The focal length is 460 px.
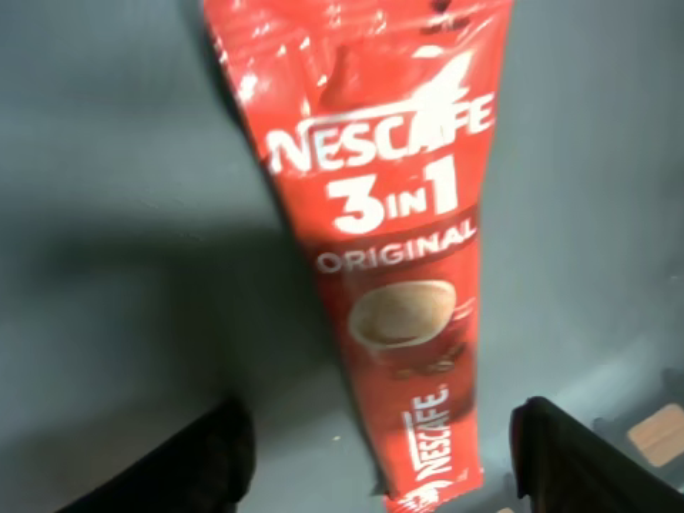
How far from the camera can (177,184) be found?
0.063 metres

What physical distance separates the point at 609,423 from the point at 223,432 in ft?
0.411

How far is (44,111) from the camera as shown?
0.178 feet

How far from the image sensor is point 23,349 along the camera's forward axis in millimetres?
73

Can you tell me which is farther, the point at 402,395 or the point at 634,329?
the point at 634,329

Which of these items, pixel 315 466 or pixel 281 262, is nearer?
pixel 281 262

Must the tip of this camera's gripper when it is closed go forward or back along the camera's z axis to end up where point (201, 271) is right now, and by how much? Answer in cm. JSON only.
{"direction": "back", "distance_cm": 2.1}

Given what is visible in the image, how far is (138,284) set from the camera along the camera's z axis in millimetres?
72

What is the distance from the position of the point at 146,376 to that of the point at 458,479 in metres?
0.092

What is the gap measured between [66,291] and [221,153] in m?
0.031

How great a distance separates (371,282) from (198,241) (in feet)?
0.086

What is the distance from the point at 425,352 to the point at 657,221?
0.069 meters

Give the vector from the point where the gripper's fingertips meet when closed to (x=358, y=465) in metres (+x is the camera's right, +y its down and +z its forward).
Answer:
(-0.004, 0.024, 0.033)

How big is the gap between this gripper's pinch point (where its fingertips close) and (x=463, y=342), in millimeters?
25

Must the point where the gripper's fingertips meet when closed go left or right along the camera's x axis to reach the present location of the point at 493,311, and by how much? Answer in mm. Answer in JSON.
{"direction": "right", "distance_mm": 27}

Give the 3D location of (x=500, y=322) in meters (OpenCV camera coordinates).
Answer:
(0.038, 0.016, 0.108)

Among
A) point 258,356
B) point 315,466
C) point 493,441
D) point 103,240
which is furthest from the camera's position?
point 493,441

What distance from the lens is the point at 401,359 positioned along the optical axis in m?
0.082

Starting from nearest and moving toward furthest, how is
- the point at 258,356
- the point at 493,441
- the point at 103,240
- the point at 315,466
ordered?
the point at 103,240
the point at 258,356
the point at 315,466
the point at 493,441

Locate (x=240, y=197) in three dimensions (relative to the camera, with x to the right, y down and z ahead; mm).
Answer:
(-14, -8, 67)

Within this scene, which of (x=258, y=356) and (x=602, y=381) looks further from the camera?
(x=602, y=381)

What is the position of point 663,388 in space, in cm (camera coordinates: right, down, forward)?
(10.3, 4.2, 13.8)

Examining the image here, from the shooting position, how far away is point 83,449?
91mm

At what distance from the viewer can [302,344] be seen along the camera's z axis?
0.296 feet

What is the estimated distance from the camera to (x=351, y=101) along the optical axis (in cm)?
5.4

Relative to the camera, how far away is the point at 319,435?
11.2 centimetres

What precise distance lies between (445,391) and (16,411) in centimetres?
7.5
